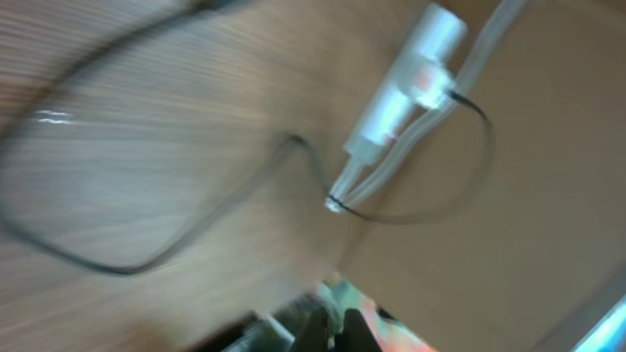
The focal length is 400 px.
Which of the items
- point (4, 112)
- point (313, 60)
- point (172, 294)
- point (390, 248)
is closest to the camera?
point (4, 112)

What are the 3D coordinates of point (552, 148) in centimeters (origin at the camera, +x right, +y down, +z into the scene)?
(47.1, -5.4, 73.8)

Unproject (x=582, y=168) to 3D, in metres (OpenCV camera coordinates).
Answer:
(0.519, -0.016, 0.716)

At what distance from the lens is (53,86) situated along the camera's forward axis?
7.01 inches

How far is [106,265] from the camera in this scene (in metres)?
0.278

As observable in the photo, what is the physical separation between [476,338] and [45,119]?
89.8 centimetres

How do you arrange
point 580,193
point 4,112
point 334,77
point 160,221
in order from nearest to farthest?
point 4,112
point 160,221
point 334,77
point 580,193

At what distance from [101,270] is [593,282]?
834 mm

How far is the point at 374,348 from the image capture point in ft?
0.228

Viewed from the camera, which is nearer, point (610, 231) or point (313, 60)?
point (313, 60)

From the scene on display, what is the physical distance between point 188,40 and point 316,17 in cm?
10.6

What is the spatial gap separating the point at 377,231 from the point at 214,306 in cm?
53.0

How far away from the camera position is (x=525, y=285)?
2.553 ft

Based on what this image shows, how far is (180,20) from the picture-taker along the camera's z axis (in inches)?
8.03

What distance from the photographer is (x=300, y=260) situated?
0.654m

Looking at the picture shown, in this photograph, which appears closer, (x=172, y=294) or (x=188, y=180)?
(x=188, y=180)

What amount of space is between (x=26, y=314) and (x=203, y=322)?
258 mm

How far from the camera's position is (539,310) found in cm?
76.9

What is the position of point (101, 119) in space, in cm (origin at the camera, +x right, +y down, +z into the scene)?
(-10.6, -2.8, 20.5)

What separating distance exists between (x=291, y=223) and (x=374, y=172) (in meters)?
0.213

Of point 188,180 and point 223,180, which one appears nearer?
point 188,180

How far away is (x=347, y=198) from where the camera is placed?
2.097 ft

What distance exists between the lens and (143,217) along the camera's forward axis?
0.279m
